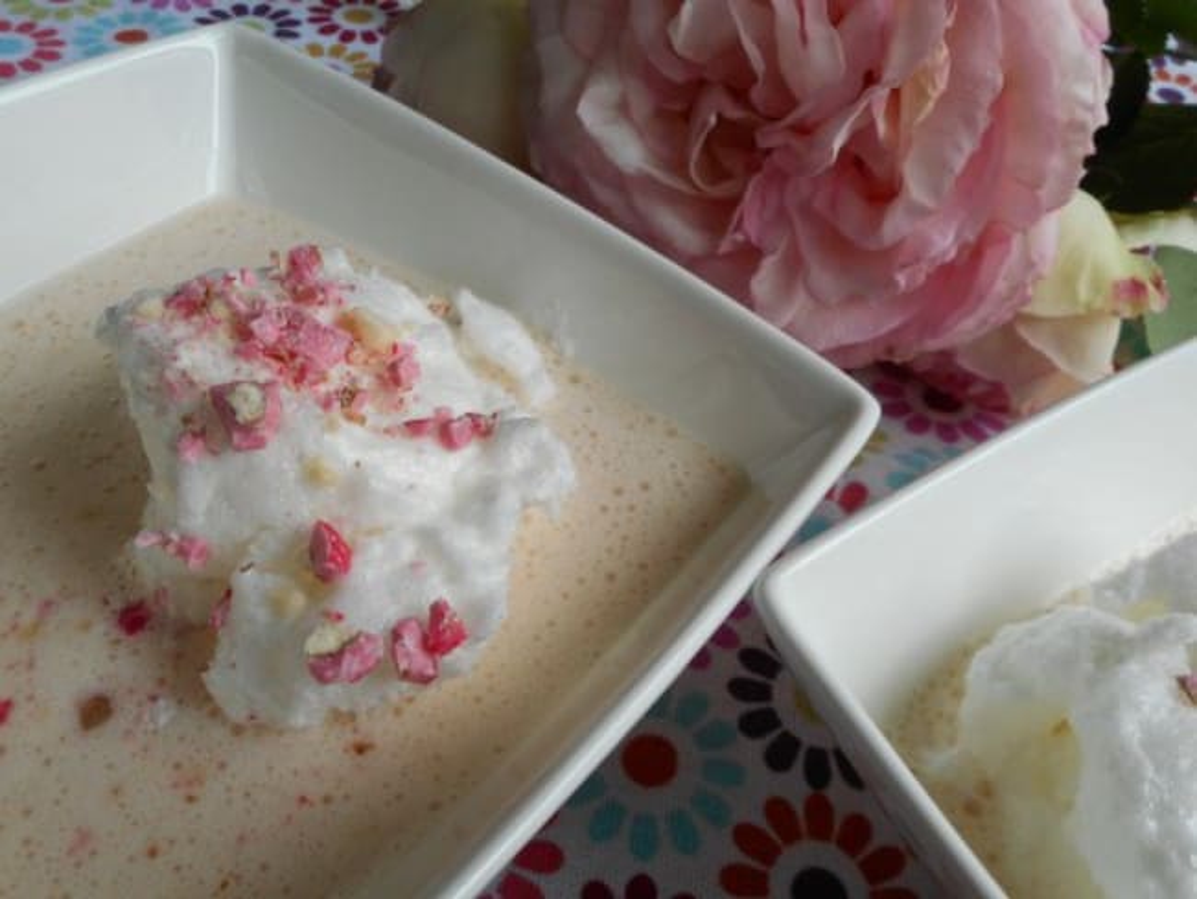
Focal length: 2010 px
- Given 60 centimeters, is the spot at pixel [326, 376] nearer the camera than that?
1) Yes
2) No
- 1
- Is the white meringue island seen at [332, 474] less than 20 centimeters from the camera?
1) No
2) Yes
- 1
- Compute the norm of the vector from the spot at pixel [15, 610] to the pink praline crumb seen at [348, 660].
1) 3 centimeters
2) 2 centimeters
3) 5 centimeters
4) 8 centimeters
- 3
